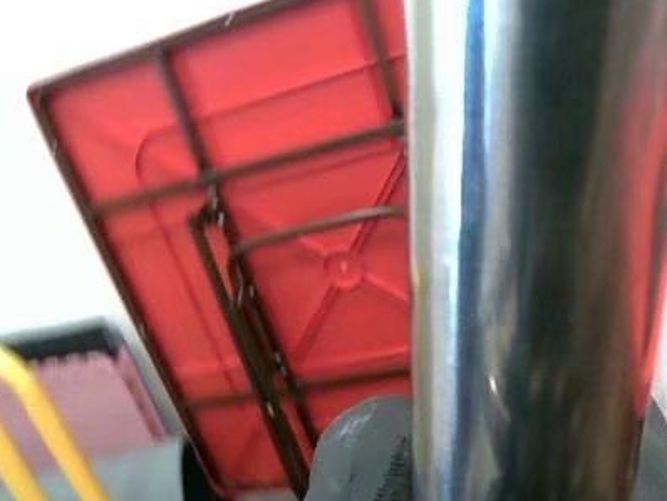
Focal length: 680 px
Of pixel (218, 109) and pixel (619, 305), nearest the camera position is pixel (619, 305).
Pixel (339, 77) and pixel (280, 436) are 0.639 metres apart.
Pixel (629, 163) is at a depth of 0.050 metres.
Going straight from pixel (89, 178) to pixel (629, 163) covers 1.257 metres.
